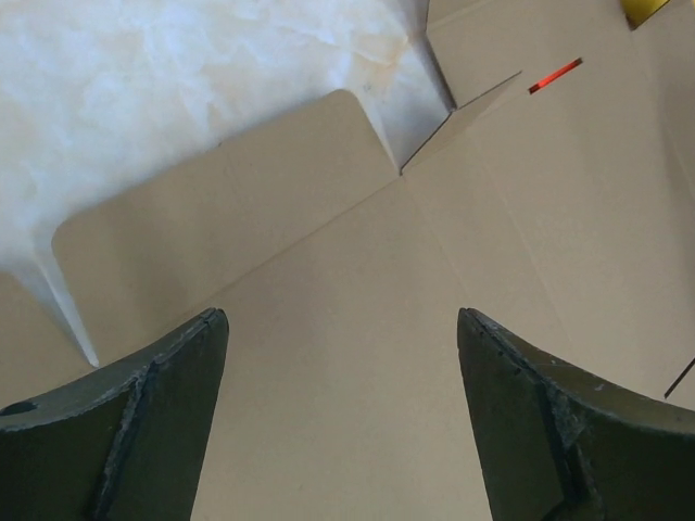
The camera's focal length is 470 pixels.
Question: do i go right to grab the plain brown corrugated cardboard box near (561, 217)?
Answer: Yes.

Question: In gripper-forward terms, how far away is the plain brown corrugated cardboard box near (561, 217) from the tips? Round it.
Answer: 16 cm.

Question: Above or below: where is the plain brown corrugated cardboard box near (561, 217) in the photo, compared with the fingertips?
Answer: Above.

